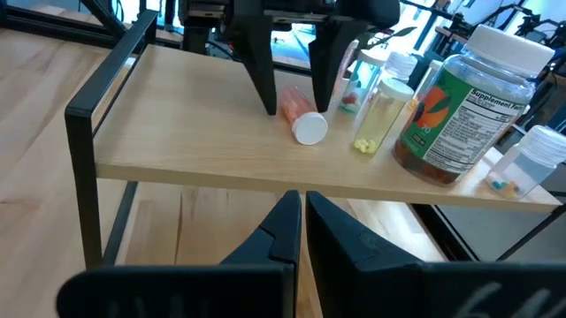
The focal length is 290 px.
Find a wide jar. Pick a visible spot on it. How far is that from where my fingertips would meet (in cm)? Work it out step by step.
Where the fingertips would meet: at (308, 206), depth ~ 10.9 cm
Wide jar: at (455, 110), depth ~ 20.2 cm
Forward = object depth - fingertip depth = 20.2 - 10.9 = 9.3 cm
Right of the fingertips ~ 11.3 cm
Down from the fingertips ~ -5.2 cm
Straight-line distance = sqrt(forward**2 + right**2 + down**2) = sqrt(9.3**2 + 11.3**2 + (-5.2)**2) = 15.5 cm
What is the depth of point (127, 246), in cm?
27.5
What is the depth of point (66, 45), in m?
0.55
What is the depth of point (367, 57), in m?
0.27
